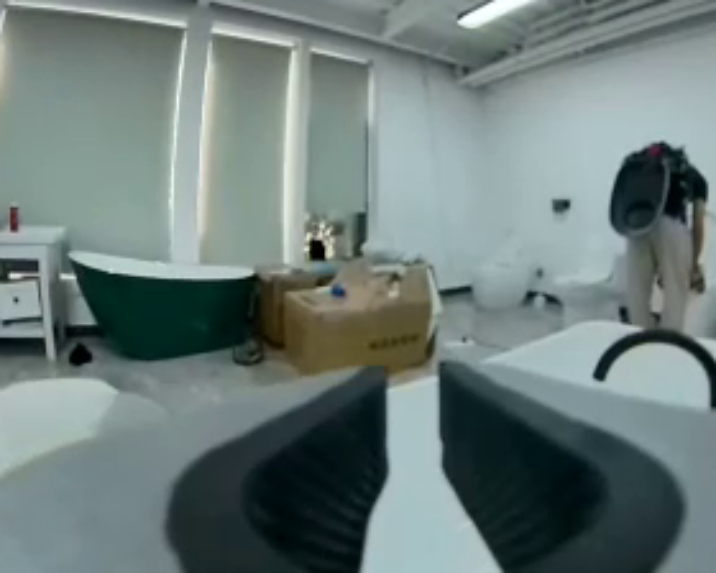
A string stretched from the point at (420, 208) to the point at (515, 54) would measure 2016 mm.
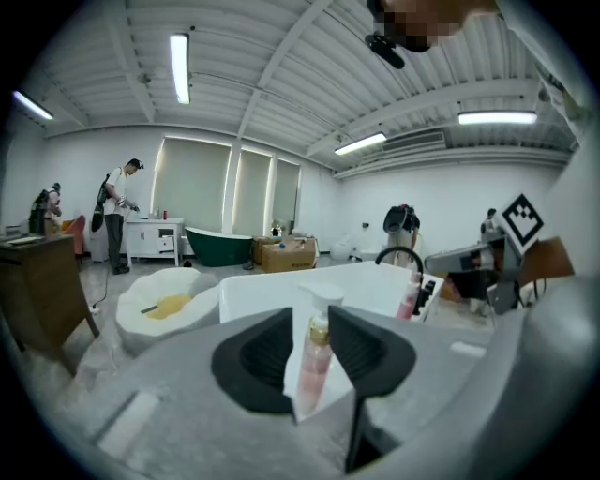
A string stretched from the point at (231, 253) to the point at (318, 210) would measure 2867 mm.
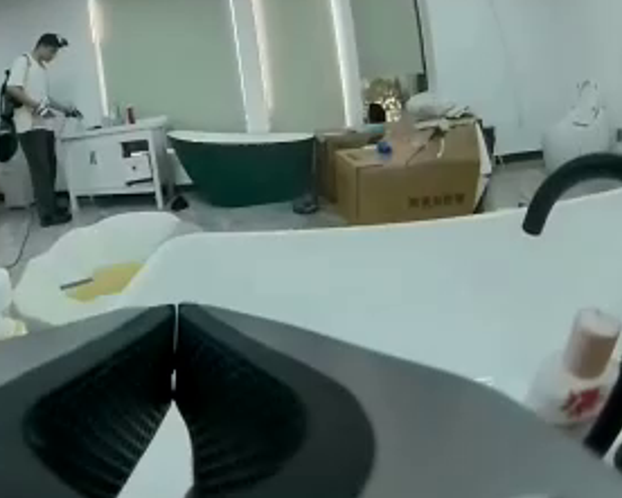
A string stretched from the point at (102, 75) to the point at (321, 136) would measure 2424 mm.
